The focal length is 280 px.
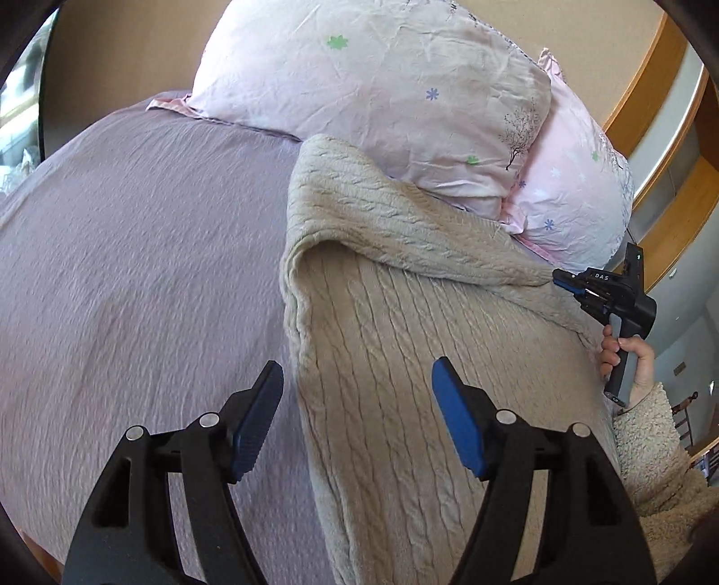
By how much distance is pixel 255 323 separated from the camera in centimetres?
14.4

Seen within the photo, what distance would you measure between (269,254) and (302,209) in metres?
0.04

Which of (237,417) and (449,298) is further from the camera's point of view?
(449,298)

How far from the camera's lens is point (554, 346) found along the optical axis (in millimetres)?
276

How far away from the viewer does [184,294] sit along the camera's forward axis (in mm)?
134

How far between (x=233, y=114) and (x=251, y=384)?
1.064 ft

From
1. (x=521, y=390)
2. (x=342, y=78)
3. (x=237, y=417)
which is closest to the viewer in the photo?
(x=237, y=417)

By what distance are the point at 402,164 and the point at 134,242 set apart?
0.32 meters

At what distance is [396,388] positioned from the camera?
0.15m

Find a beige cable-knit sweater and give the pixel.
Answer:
(405, 342)

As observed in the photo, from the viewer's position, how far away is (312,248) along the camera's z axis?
18.8 centimetres

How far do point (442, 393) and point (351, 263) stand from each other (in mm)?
123

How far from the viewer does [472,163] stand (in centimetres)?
34.8

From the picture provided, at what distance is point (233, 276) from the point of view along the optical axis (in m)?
0.16

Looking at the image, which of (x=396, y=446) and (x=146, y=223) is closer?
(x=396, y=446)

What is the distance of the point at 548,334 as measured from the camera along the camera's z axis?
286mm

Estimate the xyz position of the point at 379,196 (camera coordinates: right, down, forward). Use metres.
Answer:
(0.017, -0.079, 0.216)

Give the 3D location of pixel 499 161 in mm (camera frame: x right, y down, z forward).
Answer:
(227, -212, 369)

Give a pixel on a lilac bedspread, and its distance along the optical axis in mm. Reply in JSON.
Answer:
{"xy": [135, 270], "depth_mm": 126}
